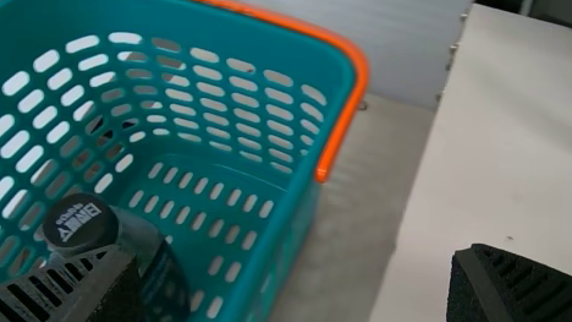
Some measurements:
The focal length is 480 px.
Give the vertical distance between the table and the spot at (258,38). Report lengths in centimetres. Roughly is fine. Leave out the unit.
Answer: 3
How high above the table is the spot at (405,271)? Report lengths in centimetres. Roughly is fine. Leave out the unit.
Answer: 0
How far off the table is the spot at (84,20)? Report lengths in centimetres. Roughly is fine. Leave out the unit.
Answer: 2
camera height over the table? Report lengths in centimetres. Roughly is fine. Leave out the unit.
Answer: 28
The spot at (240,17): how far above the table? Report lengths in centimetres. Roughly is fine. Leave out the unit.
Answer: 4
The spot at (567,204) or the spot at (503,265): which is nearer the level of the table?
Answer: spot at (567,204)
